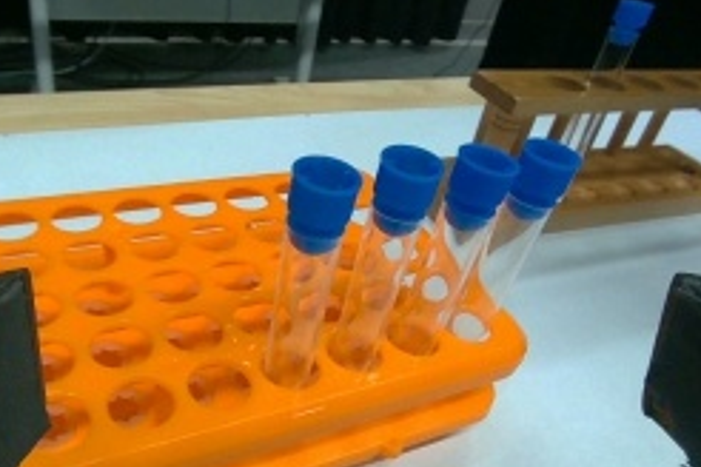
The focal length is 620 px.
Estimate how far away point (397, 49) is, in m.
2.56
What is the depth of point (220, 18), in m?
1.76
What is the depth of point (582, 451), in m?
0.24
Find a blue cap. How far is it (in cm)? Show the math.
Position in the image: (323, 186)
Edges: (324, 158), (324, 252)
Span in pixels = 252 - 158 = 94 px
Physical span: about 2.2 cm
Distance from the camera = focal length * physical span / span in pixels = 620 * 2.2 / 94 = 14.5 cm
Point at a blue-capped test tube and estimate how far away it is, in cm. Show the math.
Position in the image: (483, 166)
Edges: (432, 242), (477, 260)
Span in pixels = sqrt((477 - 432)^2 + (260 - 242)^2) = 48 px
Physical span: about 1.4 cm
Distance from the camera = focal length * physical span / span in pixels = 620 * 1.4 / 48 = 18.1 cm
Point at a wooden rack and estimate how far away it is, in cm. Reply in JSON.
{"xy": [639, 183], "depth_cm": 40.3}
